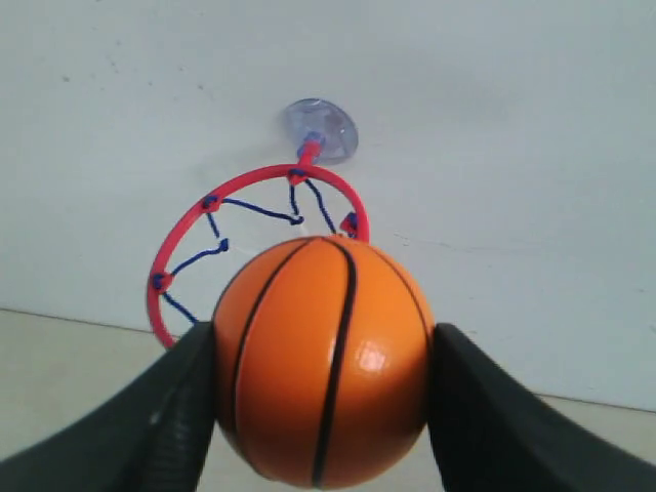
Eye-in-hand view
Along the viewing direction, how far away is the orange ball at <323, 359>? Approximately 9.9 centimetres
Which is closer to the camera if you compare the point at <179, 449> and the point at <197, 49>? The point at <179, 449>
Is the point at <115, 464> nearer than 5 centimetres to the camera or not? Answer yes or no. No
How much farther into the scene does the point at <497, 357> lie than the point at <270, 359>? Approximately 24.5 centimetres
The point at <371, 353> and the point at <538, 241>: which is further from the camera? The point at <538, 241>
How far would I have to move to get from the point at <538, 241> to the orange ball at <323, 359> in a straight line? Approximately 19.2 centimetres
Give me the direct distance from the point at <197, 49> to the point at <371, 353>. Approximately 19.1 centimetres
